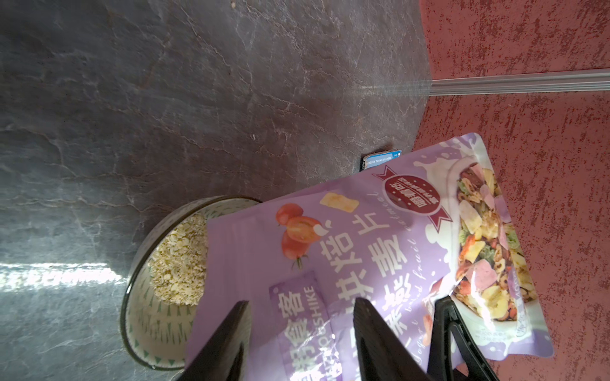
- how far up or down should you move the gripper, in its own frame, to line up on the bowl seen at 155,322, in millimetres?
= down: 51
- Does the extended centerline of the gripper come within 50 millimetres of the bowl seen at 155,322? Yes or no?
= no
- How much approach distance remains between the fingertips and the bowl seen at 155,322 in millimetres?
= 28
